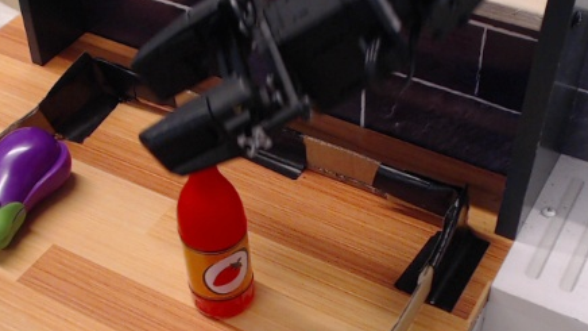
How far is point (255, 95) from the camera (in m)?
0.32
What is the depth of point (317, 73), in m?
0.34
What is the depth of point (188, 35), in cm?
36.4
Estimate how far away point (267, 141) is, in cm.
31.6
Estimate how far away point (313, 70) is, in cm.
34.1
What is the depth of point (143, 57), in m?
0.37
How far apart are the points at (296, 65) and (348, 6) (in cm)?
3.3
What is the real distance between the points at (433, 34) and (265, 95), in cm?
8.4
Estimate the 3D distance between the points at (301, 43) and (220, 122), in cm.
4.7
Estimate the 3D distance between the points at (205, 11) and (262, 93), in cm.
6.3
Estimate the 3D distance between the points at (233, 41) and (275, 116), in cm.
5.7
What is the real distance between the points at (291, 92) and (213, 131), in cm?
4.0
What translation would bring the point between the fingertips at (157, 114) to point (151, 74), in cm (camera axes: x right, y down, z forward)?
-0.5, -2.0, 1.6
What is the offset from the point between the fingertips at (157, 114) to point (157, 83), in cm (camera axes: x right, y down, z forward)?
-0.3, -1.7, 2.0
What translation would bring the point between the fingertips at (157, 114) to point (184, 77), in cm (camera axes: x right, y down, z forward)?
0.9, -1.9, 2.0
